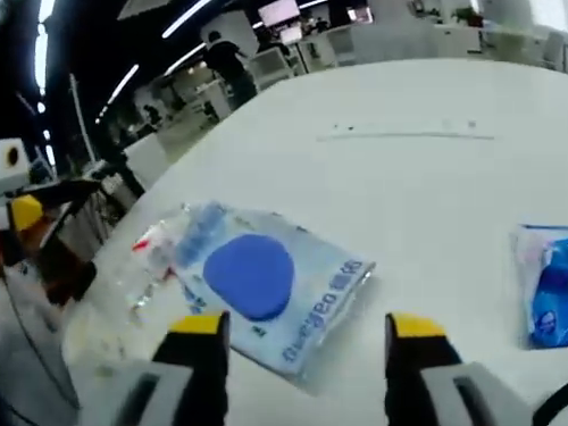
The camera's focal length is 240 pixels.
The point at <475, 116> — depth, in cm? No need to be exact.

26 centimeters

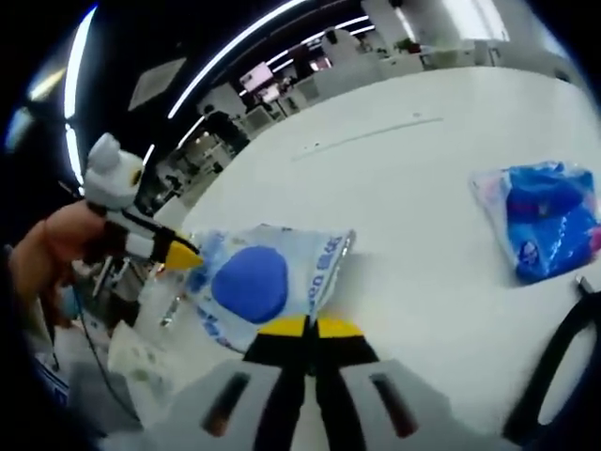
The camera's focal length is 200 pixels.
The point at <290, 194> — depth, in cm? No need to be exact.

27 centimeters

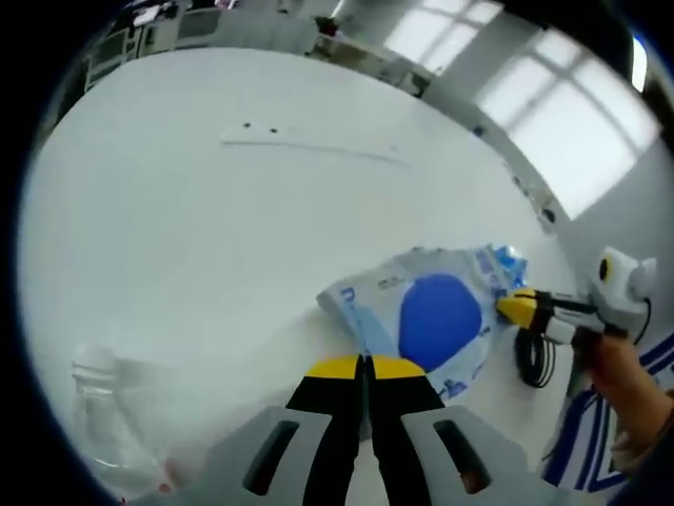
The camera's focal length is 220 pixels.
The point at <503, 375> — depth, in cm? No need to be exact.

20 centimeters

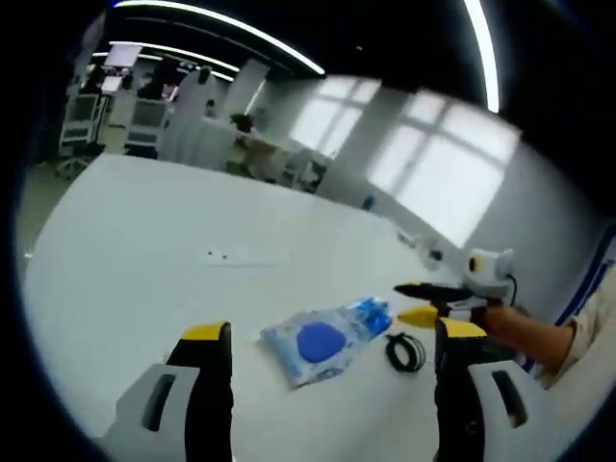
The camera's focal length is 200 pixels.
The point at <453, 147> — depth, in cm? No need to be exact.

205 centimeters

